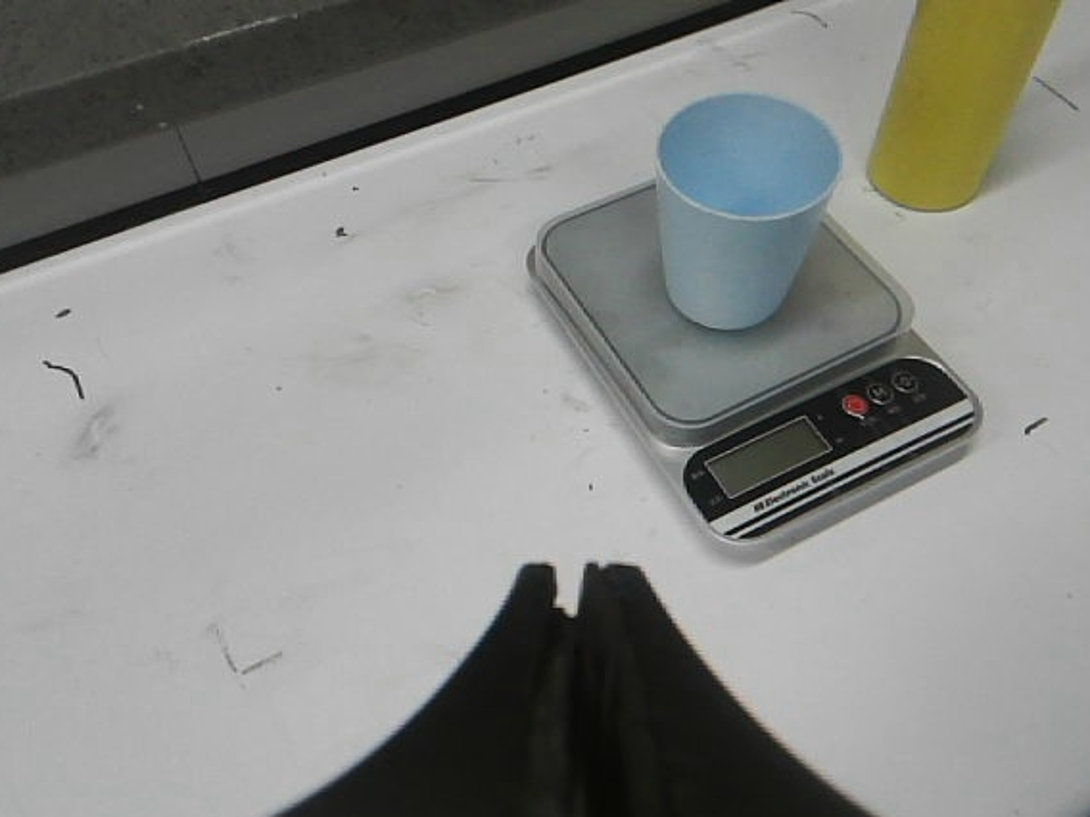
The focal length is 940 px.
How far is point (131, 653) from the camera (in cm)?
38.8
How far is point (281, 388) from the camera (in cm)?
46.7
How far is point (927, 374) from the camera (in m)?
0.443
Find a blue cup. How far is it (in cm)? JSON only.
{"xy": [749, 163], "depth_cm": 42.2}
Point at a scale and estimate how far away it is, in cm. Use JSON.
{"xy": [783, 422], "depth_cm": 42.5}
